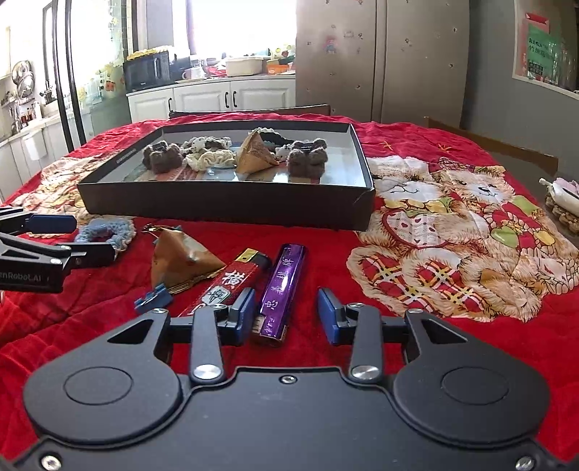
**Image question: is the black box seen at (217, 206) up or down from the red lighter seen at (221, 286)?**
up

**To reach the small blue clip, does the gold packet need to go left or right, judging by the image?**
left

**Consider the purple lighter seen at (285, 278). Is the small blue clip to its right or its left in the image?**
left

**Considering the location of the black box seen at (217, 206), what displacement along the camera's left/right, up/down and forward/back would the small blue clip seen at (154, 299) need to reach it? Use centimetres.**
right 2, up 7 and forward 8

